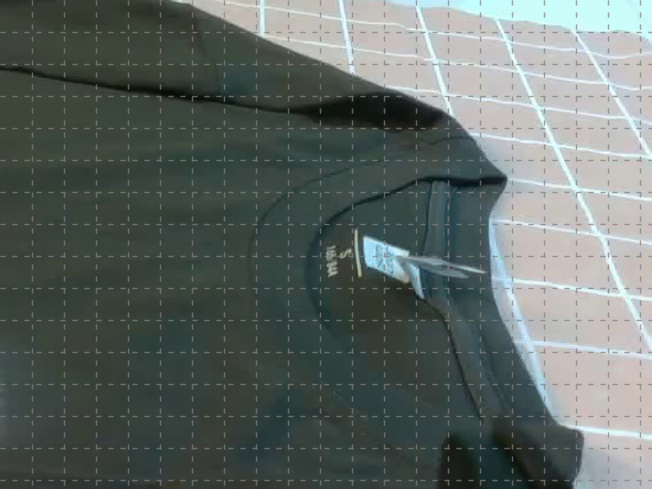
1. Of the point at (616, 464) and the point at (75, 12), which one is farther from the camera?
point at (75, 12)
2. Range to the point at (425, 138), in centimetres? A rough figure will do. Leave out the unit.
51
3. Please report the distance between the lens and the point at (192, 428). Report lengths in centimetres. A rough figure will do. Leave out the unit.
33
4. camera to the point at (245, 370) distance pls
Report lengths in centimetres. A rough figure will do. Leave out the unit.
36
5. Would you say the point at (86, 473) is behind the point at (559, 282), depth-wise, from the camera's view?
No
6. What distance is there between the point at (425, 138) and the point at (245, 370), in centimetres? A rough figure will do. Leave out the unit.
19
